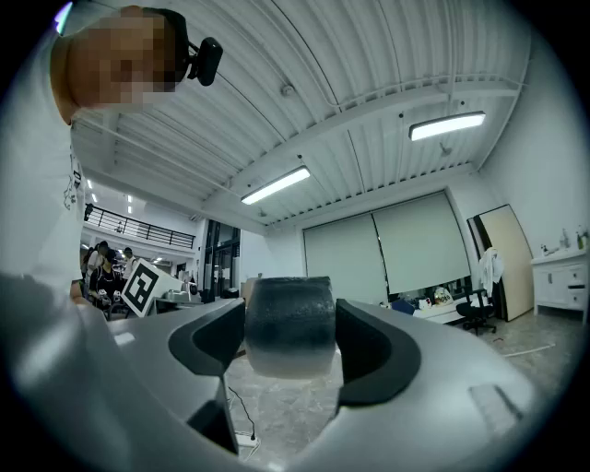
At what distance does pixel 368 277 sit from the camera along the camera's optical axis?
272.0 cm

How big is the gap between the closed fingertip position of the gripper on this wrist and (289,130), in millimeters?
1913

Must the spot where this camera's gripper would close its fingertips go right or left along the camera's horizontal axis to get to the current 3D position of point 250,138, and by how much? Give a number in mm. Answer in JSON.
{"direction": "left", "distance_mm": 533}

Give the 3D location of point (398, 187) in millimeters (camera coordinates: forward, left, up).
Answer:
(2485, -2274, 970)

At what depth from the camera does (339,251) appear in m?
3.209

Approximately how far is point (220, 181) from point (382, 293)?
12.533ft

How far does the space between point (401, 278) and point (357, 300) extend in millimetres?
1033

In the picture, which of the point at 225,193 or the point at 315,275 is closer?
the point at 225,193

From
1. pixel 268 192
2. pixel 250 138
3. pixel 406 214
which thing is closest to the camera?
pixel 250 138

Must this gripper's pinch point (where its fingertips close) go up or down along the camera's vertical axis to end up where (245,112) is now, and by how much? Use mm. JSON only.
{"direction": "up", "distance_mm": 1389}

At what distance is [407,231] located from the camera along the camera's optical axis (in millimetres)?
2469

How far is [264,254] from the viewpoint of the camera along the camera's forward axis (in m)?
4.236

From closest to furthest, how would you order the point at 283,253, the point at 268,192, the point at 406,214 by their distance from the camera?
the point at 268,192, the point at 406,214, the point at 283,253

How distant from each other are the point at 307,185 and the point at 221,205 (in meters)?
1.948

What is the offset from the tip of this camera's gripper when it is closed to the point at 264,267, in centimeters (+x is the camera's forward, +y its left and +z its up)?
(401.6, 85.6, -101.2)

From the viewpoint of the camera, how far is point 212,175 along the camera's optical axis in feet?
6.773

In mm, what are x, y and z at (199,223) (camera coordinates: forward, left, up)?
(7882, 5886, 591)

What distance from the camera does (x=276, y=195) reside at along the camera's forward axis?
285.0 cm

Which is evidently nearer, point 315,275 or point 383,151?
point 383,151

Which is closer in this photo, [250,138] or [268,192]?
[250,138]

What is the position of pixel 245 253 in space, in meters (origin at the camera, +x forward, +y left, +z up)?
(4.714, 1.640, -0.741)

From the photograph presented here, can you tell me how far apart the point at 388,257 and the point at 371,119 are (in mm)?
2567

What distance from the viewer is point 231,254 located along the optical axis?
5610mm

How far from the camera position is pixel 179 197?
88.44 inches

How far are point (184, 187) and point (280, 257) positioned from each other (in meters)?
2.869

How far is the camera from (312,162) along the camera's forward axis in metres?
2.031

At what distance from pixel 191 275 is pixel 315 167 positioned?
8.091 meters
